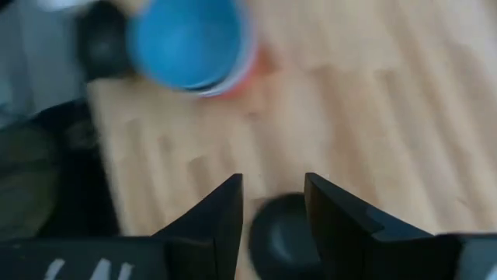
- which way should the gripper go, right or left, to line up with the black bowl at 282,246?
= right
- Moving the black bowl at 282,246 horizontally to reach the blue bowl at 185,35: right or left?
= left
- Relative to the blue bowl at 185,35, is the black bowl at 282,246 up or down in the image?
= down
